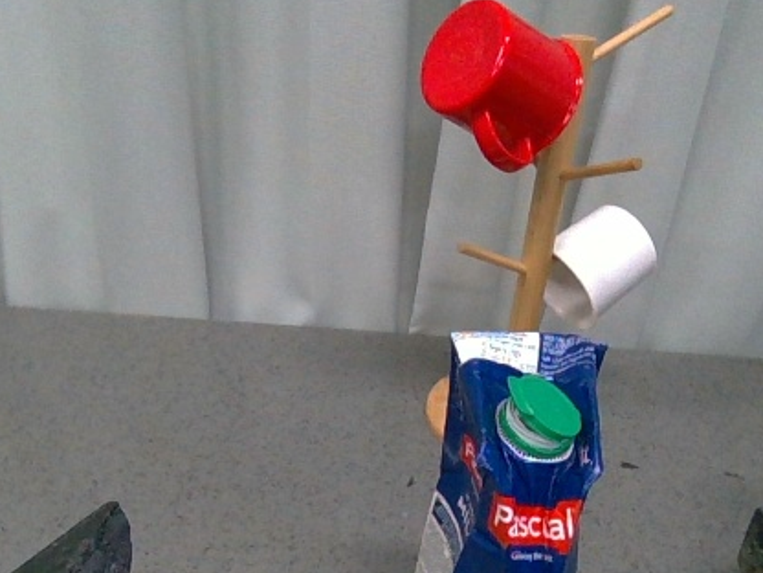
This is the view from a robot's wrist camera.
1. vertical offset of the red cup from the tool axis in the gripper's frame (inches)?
Up 0.8 inches.
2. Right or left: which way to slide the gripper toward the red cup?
Right.
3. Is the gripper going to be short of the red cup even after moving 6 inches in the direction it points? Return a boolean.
True
